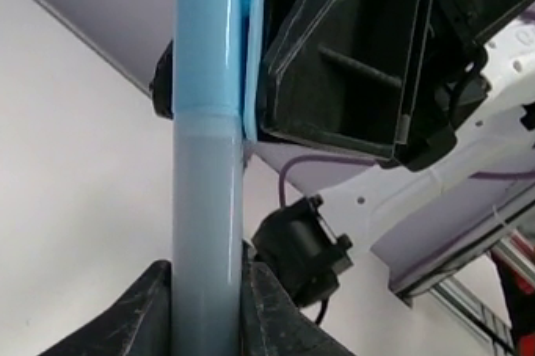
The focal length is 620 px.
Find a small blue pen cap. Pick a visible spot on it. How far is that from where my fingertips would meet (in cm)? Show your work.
Where the fingertips would meet: pixel (209, 270), depth: about 14.9 cm
Small blue pen cap: pixel (209, 46), depth: about 12.6 cm
Forward = object depth - fingertip depth = 12.6 - 14.9 = -2.3 cm
Right of the fingertips: about 0.1 cm
Down from the fingertips: about -4.8 cm
Total distance = sqrt(forward^2 + right^2 + down^2) = sqrt((-2.3)^2 + 0.1^2 + (-4.8)^2) = 5.3 cm
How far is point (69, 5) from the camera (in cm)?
79.9
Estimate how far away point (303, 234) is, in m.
0.540
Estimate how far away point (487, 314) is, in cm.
104.8
